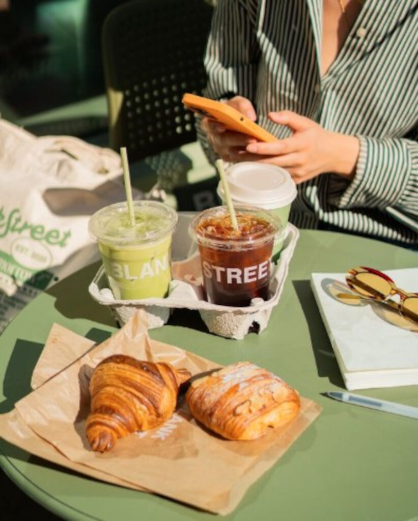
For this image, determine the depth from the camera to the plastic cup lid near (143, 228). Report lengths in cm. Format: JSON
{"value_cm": 131.8}
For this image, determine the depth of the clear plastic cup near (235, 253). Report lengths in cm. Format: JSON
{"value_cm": 127.9}
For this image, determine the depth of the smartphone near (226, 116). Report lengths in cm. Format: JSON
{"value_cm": 137.8}
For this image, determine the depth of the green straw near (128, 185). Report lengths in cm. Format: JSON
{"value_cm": 129.4}
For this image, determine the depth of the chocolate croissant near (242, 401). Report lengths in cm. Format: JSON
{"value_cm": 115.3}
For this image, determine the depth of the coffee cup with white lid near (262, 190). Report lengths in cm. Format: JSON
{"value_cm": 137.1}
